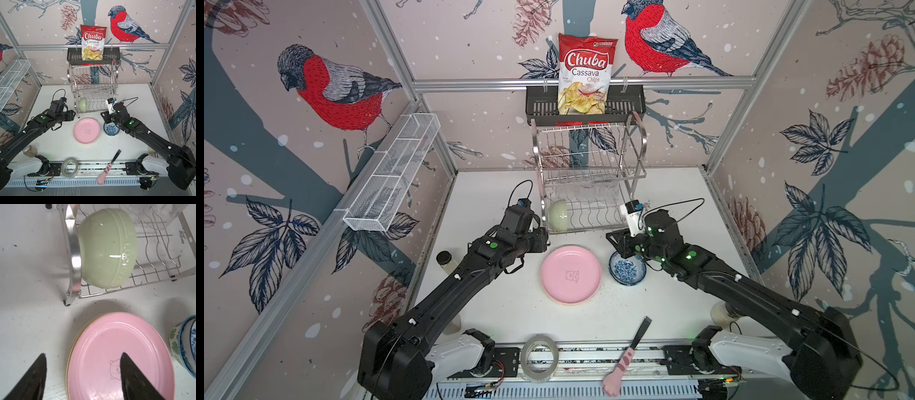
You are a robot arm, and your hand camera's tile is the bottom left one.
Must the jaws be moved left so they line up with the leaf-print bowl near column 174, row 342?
No.

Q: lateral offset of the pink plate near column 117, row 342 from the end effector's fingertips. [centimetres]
Right by 7.2 cm.

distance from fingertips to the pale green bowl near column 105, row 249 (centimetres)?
Approx. 11.7 cm.

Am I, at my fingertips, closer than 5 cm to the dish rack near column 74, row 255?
No.

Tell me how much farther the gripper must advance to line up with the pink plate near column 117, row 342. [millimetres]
Approx. 117 mm.

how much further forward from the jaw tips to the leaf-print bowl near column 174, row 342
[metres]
Approx. 0.124 m.

